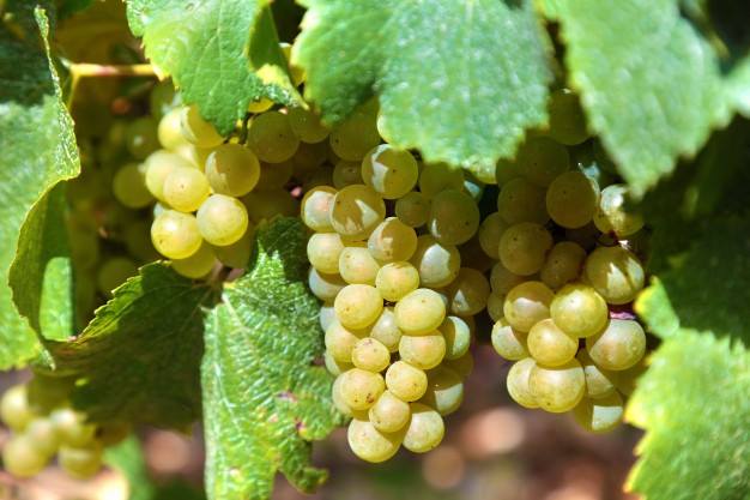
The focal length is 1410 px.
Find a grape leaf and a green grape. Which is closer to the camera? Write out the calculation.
Grape leaf: at (141, 351), depth ≈ 40.4 cm
Green grape: at (579, 311), depth ≈ 32.7 cm
Compare the depths: 32.7 < 40.4
Answer: green grape
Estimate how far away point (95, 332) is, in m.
0.382
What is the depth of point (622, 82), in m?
0.290
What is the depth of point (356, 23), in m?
0.321
